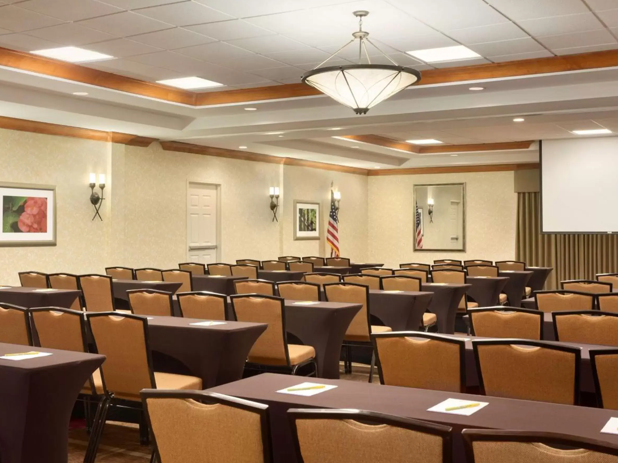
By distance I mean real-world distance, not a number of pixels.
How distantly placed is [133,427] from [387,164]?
12.0 metres

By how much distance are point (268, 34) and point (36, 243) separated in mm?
5173

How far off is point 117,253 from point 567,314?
8035mm

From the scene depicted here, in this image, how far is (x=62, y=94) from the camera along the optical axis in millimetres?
8541

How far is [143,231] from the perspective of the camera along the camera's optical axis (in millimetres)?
11442

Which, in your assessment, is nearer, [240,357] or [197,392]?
[197,392]

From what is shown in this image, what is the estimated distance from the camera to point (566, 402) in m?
3.15

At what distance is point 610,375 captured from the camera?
3002mm

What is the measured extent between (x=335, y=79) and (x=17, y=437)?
3.88 meters

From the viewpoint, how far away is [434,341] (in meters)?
3.38

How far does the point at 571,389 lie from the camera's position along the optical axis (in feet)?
10.3

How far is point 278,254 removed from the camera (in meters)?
14.8

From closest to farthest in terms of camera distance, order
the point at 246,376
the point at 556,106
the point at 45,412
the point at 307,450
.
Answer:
the point at 307,450
the point at 45,412
the point at 246,376
the point at 556,106

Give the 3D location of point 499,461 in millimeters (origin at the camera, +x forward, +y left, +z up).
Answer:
(1770, -461, -556)

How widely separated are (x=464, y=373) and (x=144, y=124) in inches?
295

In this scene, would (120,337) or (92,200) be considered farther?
(92,200)

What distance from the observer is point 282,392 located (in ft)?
8.75

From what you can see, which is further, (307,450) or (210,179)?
(210,179)

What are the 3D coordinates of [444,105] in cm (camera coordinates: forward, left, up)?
(862, -160, 149)

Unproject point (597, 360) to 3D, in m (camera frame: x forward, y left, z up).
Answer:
(3.02, -1.19, -0.53)

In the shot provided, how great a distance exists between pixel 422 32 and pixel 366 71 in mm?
912

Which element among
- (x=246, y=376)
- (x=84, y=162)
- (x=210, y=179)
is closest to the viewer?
(x=246, y=376)

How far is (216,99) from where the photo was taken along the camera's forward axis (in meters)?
9.37
